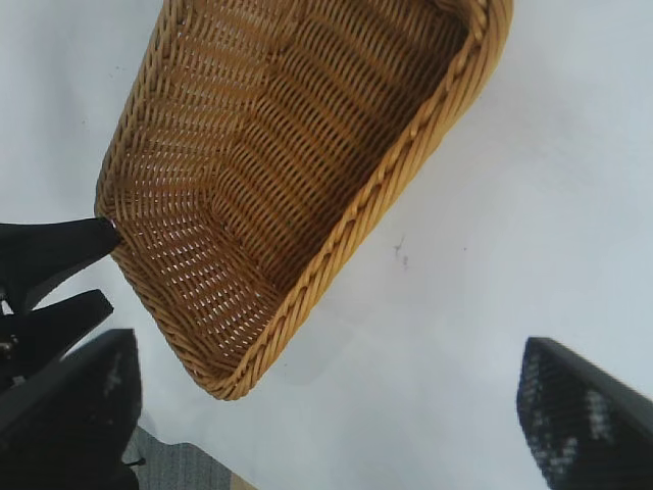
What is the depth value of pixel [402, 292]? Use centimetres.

33.6 centimetres.

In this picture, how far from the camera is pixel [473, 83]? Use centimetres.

21.4 centimetres.

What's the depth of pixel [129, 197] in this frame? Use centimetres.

36.8 centimetres.

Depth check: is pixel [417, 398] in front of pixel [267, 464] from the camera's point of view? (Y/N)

Y.

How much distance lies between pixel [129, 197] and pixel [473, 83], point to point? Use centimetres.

25.8 centimetres.

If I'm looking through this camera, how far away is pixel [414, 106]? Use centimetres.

30.1 centimetres.

